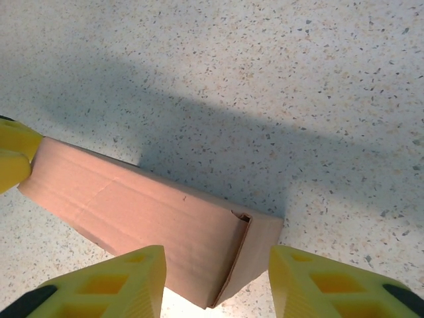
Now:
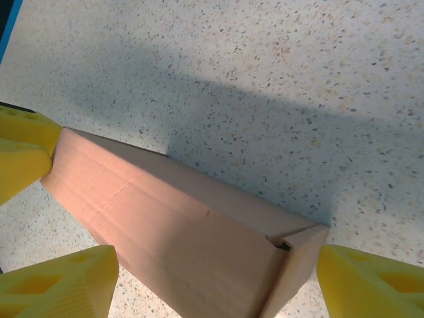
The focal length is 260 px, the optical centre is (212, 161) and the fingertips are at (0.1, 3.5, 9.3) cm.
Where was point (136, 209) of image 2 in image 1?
[120, 202]
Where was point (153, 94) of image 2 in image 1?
[128, 105]
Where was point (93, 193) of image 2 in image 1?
[77, 193]
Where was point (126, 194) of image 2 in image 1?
[111, 190]
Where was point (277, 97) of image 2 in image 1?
[242, 115]
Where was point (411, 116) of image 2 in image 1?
[347, 135]
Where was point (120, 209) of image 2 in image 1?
[104, 204]
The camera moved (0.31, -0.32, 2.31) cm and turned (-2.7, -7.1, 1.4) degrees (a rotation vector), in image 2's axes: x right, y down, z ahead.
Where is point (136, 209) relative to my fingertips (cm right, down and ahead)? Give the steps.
Match in image 1: (120, 202)
Lens distortion: small
Corrected for the turn = (120, 202) rotated by (2.7, 7.1, -1.4) degrees = (156, 190)
Disparity in x = 156 - 136 = 20 px
Pixels from centre = 156 - 212 = -56 px
Depth = (focal length · move right - pixels from centre · move ahead) / disparity = (260 · 0.31 - (-56) · 2.31) / 20 = (80.6 - (-129.36)) / 20 = 209.96 / 20 = 10.5 cm
Right of the camera = (x - centre x) · depth / focal length = (136 - 212) · 10.5 / 260 = -3.1 cm
Down from the camera = (y - centre y) · depth / focal length = (209 - 161) · 10.5 / 260 = 1.9 cm
Offset = (right, down, depth) - fingertips = (-3.1, 1.9, 10.5) - (0.1, 3.5, 9.3) = (-3.2, -1.6, 1.2) cm
Between the fingers? no
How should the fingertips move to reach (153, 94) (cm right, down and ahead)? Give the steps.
Match in image 1: (128, 105)
Lens distortion: small
Corrected for the turn = (128, 105) rotated by (2.7, 7.1, -1.4) degrees = (160, 96)
Disparity in x = 160 - 153 = 7 px, too small to triangulate
Estimated depth ≈ 27.0 cm
Right of the camera = (x - centre x) · depth / focal length = (153 - 212) · 27.0 / 260 = -6.1 cm
Down from the camera = (y - centre y) · depth / focal length = (94 - 161) · 27.0 / 260 = -7.0 cm
Offset = (right, down, depth) - fingertips = (-6.1, -7.0, 27.0) - (0.1, 3.5, 9.3) = (-6.2, -10.5, 17.7) cm
Between the fingers? no
